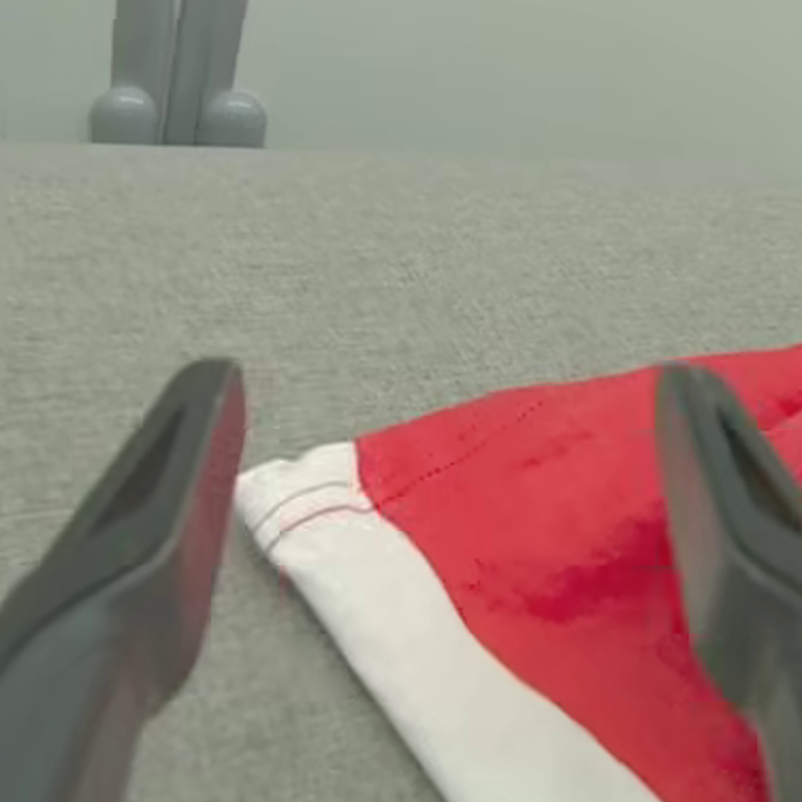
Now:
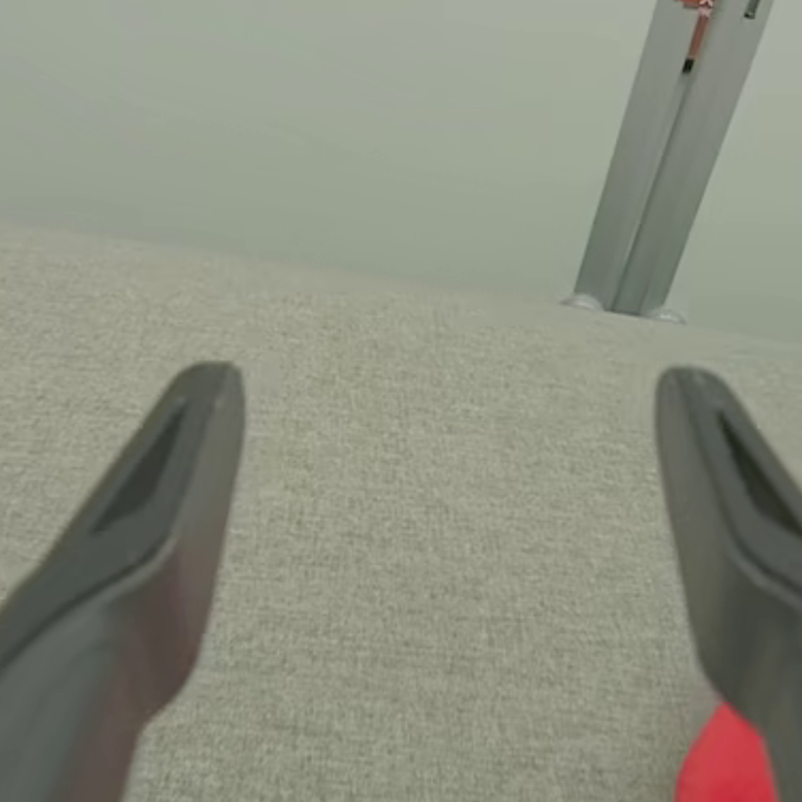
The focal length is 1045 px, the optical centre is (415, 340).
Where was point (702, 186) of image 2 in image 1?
out of view
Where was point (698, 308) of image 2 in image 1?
[277, 84]
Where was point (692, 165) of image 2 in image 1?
out of view
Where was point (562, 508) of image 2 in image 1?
out of view
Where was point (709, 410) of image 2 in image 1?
on the gripper
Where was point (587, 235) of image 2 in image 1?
out of view
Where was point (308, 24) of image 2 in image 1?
out of view
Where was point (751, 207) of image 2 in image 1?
out of view
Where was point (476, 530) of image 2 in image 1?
out of view
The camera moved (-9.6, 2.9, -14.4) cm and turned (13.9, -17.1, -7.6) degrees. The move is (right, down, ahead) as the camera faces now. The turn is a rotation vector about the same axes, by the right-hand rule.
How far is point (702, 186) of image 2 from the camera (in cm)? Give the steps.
In image 1: out of view, so can't triangulate
Depth by eye ≈ 77.2 cm
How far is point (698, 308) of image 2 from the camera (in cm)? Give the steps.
In image 1: (277, 84)
Lens distortion: small
With the camera's turn undone = (277, 84) rotated by (-13.9, 17.1, 7.6) degrees = (609, 348)
Parallax in x = 609 - 698 = -89 px
Pixels from centre = 609 - 415 = 194 px
Depth = (focal length * move right - pixels from centre * move ahead) / parallax = (1045 * (-9.6) - 194 * (-14.4)) / (-89) = (-10032 - (-2793.6)) / (-89) = -7238.4 / (-89) = 81.3 cm
